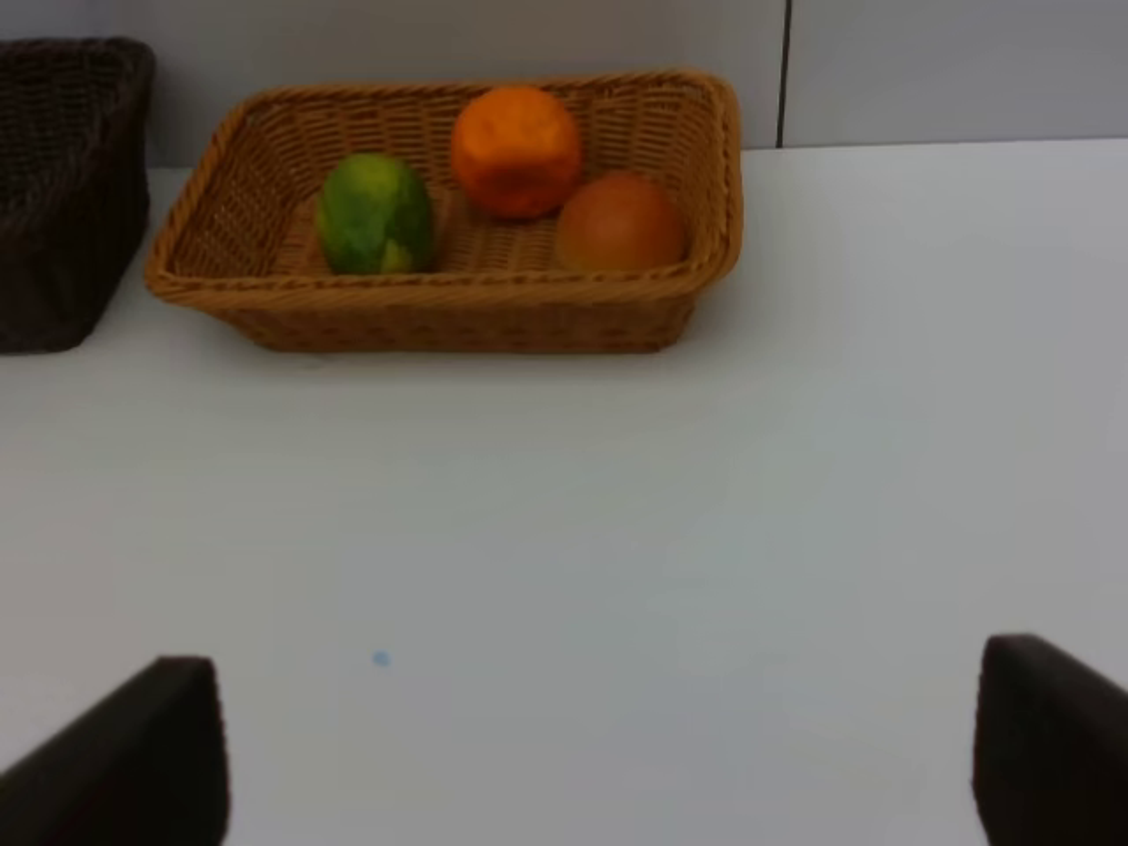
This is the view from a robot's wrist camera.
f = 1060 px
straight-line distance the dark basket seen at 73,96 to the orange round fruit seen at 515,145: 10.0 inches
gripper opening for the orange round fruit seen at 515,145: 2.8 inches
